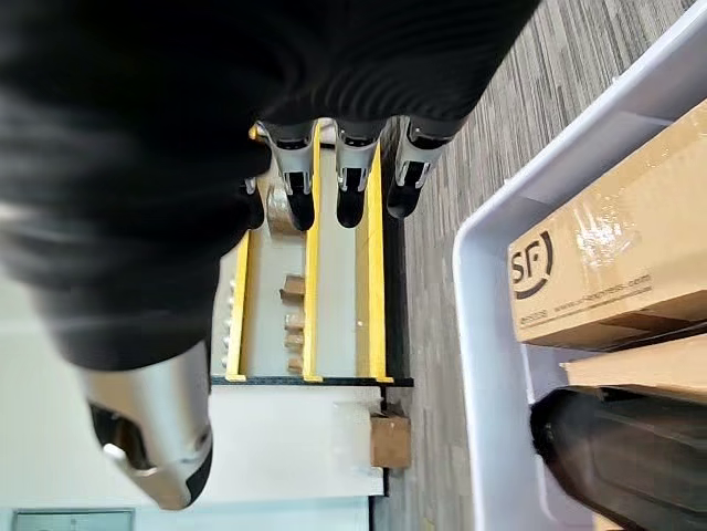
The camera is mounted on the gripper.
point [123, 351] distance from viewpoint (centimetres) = 7.6
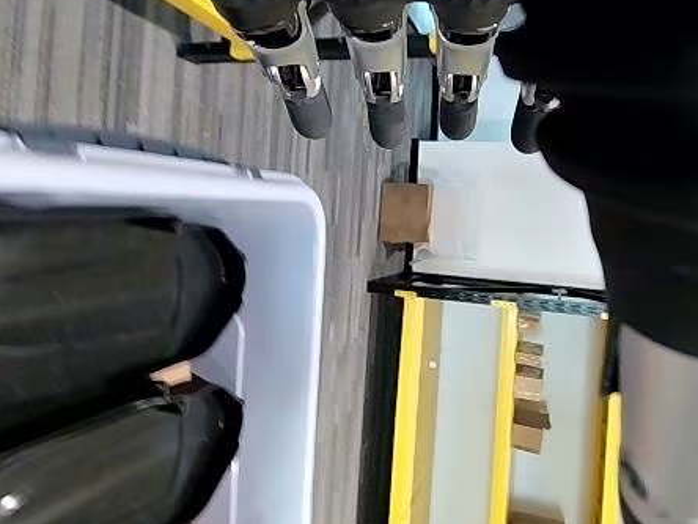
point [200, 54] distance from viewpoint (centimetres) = 81.9
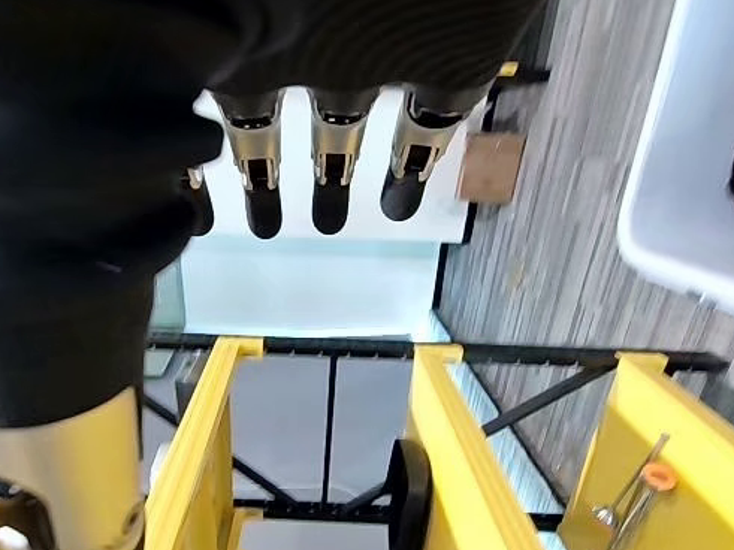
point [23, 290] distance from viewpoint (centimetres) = 5.8
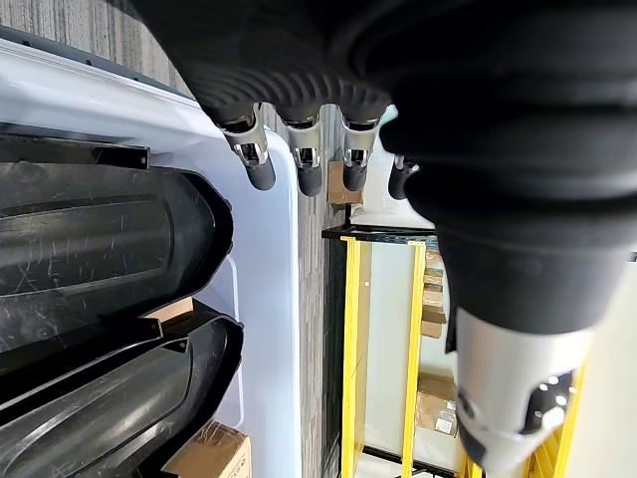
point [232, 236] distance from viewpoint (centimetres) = 35.5
